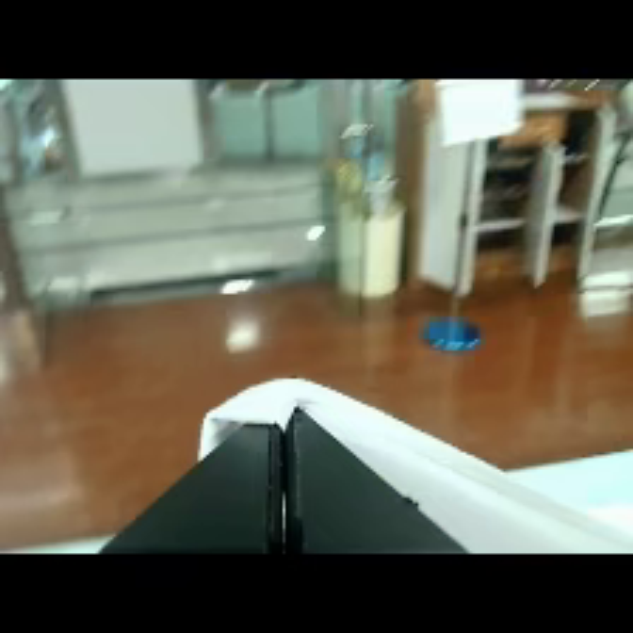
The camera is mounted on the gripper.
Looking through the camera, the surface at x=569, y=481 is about 101 centimeters away.
